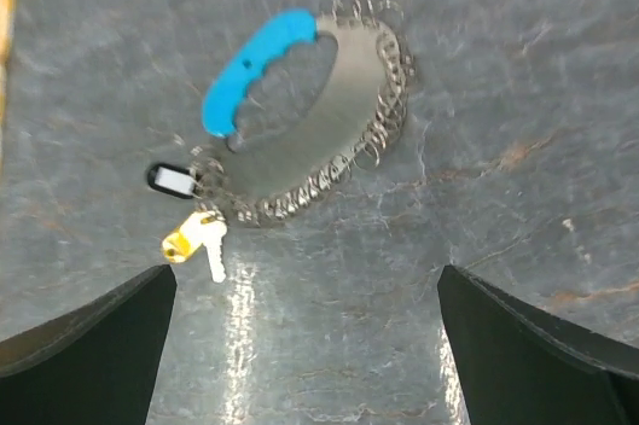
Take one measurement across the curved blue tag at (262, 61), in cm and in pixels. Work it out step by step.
Real size ~ 11.8 cm
Edge pixels: (204, 128), (307, 11)
Apparent size = sqrt((307 - 204)**2 + (128 - 11)**2) = 156 px
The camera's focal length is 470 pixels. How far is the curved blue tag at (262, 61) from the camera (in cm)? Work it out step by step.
Distance from the camera = focal length * real size / apparent size = 470 * 11.8 / 156 = 35.6 cm
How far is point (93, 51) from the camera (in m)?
0.393
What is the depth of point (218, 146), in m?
0.362
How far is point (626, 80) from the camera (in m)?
0.310
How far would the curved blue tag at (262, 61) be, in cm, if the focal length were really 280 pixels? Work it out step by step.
Distance from the camera = focal length * real size / apparent size = 280 * 11.8 / 156 = 21.2 cm
